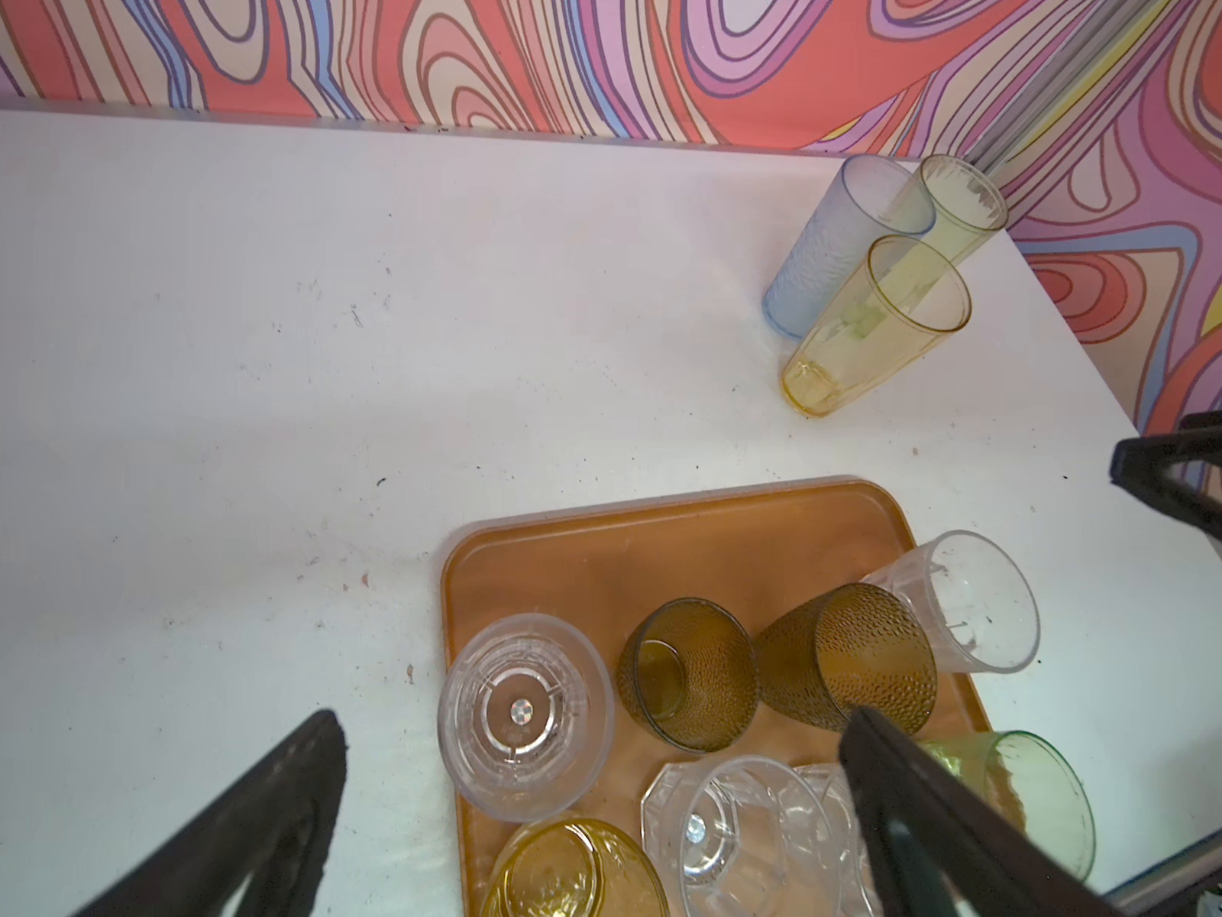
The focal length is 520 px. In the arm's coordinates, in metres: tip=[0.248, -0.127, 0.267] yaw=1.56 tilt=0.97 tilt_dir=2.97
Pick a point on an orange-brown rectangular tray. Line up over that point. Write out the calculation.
Orange-brown rectangular tray: pixel (759, 549)
Where the gripper would land: (492, 745)
Offset right in the image ≈ 0.198 m
Offset up in the image ≈ 0.127 m
Image right, in the arm's axes = (cos(yaw), sin(yaw)) = (cos(1.56), sin(1.56)) = (0.011, 1.000)
Image up, in the arm's axes = (-sin(yaw), cos(yaw)) = (-1.000, 0.011)
Move = offset right × image right + offset up × image up = 0.198 × (0.011, 1.000) + 0.127 × (-1.000, 0.011) = (-0.125, 0.199) m
Goal = tip + move = (0.248, -0.127) + (-0.125, 0.199) = (0.123, 0.072) m
Length of the move = √((-0.125)² + 0.199²) = 0.235 m
Lined up before moving (within 0.02 m)? 0.235 ≥ 0.02, so no
